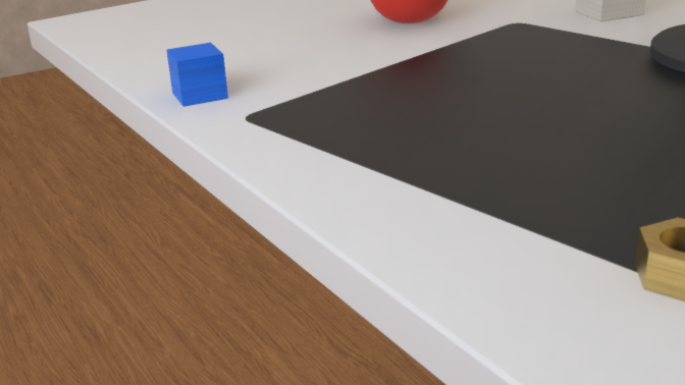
How do point <365, 74> and the nut @ <683, 268> compare, which is closer to the camera?
=> the nut @ <683, 268>
Estimate the camera's range to point <7, 120>. Report lengths in cm.
=> about 269.0 cm
How far is it from point <7, 120> over to the cube @ <197, 73>? Report lengths in cm.
=> about 226.4 cm
Is it the case that the cube @ <197, 73> lies farther from the camera than point <647, 207>? Yes or no?
=> yes
Let me check the distance from point <365, 74> to the nut @ <683, 268>. Report lengths in cm.
=> about 36.6 cm
Distance from point <275, 290> to point <626, 226>? Report lengths in cm.
=> about 130.7 cm
